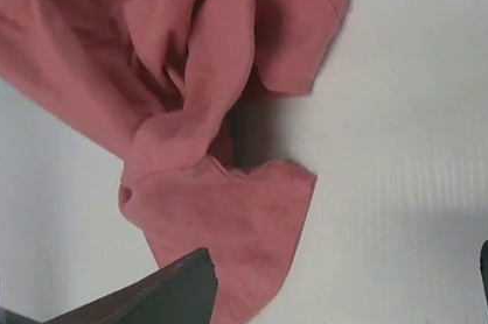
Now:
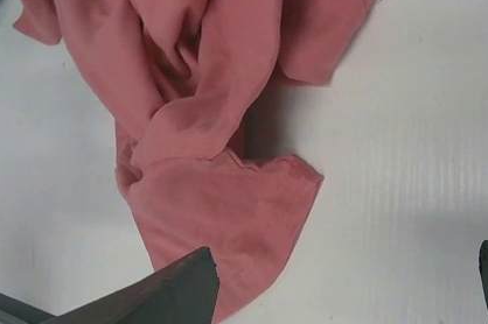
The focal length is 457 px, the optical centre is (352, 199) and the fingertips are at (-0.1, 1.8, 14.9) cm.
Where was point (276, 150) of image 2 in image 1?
[268, 157]
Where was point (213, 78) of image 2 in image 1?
[198, 94]
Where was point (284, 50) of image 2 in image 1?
[263, 63]
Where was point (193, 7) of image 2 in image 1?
[176, 30]
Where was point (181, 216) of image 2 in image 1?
[177, 231]
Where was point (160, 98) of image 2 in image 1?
[143, 116]
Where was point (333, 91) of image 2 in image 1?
[315, 99]
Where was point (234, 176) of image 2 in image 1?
[222, 186]
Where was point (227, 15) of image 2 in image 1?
[209, 34]
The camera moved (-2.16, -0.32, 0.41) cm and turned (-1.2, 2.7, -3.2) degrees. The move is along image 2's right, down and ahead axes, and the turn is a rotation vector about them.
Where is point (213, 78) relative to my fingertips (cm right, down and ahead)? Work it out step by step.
Same point in image 1: (198, 94)
Lens distortion: small
With the camera's turn undone = (198, 94) rotated by (1.2, -2.7, 3.2) degrees = (179, 73)
Disparity in x = 179 - 213 = -34 px
Pixels from centre = 179 - 352 = -173 px
Depth = (focal length * move right - pixels from centre * move ahead) / disparity = (457 * (-2.16) - (-173) * 0.41) / (-34) = (-987.12 - (-70.93)) / (-34) = -916.19 / (-34) = 26.9 cm
Right of the camera = (x - centre x) * depth / focal length = (213 - 352) * 26.9 / 457 = -8.2 cm
Down from the camera = (y - centre y) * depth / focal length = (78 - 199) * 26.9 / 457 = -7.1 cm
From the fingertips = (right, down, depth) - fingertips = (-8.2, -7.1, 26.9) - (-0.1, 1.8, 14.9) = (-8.1, -8.9, 12.0) cm
Between the fingers? no
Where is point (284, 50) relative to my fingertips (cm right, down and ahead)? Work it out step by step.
Same point in image 1: (263, 63)
Lens distortion: small
With the camera's turn undone = (263, 63) rotated by (1.2, -2.7, 3.2) degrees = (248, 46)
Disparity in x = 248 - 284 = -36 px
Pixels from centre = 248 - 352 = -104 px
Depth = (focal length * move right - pixels from centre * move ahead) / disparity = (457 * (-2.16) - (-104) * 0.41) / (-36) = (-987.12 - (-42.64)) / (-36) = -944.48 / (-36) = 26.2 cm
Right of the camera = (x - centre x) * depth / focal length = (284 - 352) * 26.2 / 457 = -3.9 cm
Down from the camera = (y - centre y) * depth / focal length = (50 - 199) * 26.2 / 457 = -8.5 cm
From the fingertips = (right, down, depth) - fingertips = (-3.9, -8.5, 26.2) - (-0.1, 1.8, 14.9) = (-3.8, -10.3, 11.3) cm
Between the fingers? no
